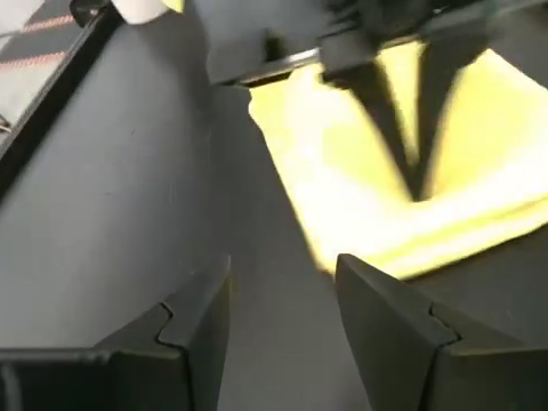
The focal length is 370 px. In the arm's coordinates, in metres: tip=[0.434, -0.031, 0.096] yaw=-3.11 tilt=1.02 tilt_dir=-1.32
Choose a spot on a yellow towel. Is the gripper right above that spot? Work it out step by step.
Yellow towel: pixel (524, 167)
Spot straight below the gripper: (338, 357)
Offset right in the picture ≈ 0.113 m
Offset up in the picture ≈ 0.084 m
Picture right, in the arm's axes = (cos(yaw), sin(yaw)) = (cos(-3.11), sin(-3.11)) = (-1.000, -0.032)
Picture up, in the arm's axes = (-sin(yaw), cos(yaw)) = (0.032, -1.000)
Move = offset right × picture right + offset up × picture up = 0.113 × (-1.000, -0.032) + 0.084 × (0.032, -1.000) = (-0.110, -0.088) m
Target = tip + move = (0.434, -0.031) + (-0.110, -0.088) = (0.324, -0.119) m
Length of the move = √((-0.110)² + (-0.088)²) = 0.141 m
Lined up (within 0.02 m)? 0.141 ≥ 0.02, so no
